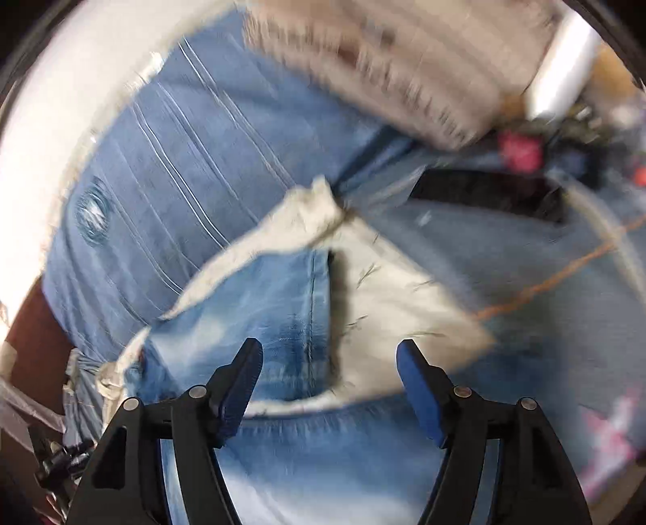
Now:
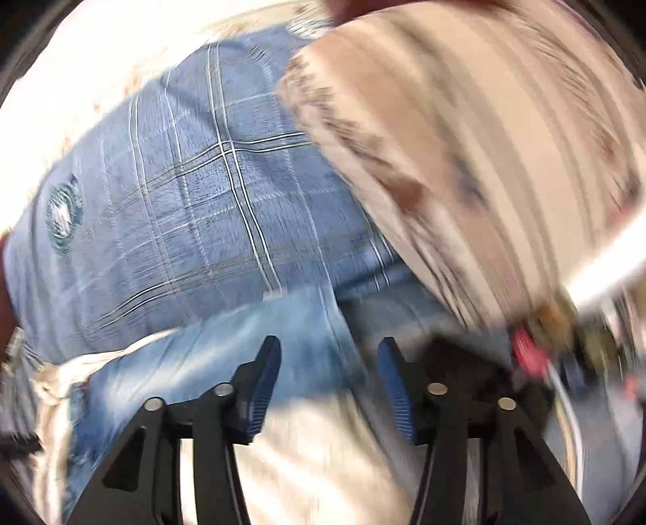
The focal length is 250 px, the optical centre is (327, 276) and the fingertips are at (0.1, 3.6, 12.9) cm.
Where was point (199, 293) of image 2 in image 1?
[229, 217]
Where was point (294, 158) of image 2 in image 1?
[275, 83]
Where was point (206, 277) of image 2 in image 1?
[233, 200]
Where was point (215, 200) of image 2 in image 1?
[224, 135]
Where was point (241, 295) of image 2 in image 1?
[264, 204]
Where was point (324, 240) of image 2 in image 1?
[319, 132]
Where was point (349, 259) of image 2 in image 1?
[346, 142]
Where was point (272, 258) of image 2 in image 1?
[282, 161]
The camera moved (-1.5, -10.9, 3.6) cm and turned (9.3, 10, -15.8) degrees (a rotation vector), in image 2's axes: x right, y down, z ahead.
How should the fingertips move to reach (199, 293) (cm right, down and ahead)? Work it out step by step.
In image 1: (229, 217)
Lens distortion: too large to triangulate
Estimated depth ≈ 32.1 cm
Right of the camera ≈ -18.1 cm
Down from the camera ≈ 2.5 cm
Offset = (right, down, depth) - fingertips = (-18.1, 2.5, 32.1) - (0.1, 3.6, 12.9) = (-18.2, -1.1, 19.2) cm
Would the fingertips close on that exact spot? no
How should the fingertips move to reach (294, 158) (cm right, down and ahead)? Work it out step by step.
In image 1: (275, 83)
Lens distortion: too large to triangulate
Estimated depth ≈ 27.3 cm
Right of the camera ≈ -3.9 cm
Down from the camera ≈ -14.1 cm
Offset = (right, down, depth) - fingertips = (-3.9, -14.1, 27.3) - (0.1, 3.6, 12.9) = (-4.0, -17.7, 14.4) cm
Would the fingertips close on that exact spot? no
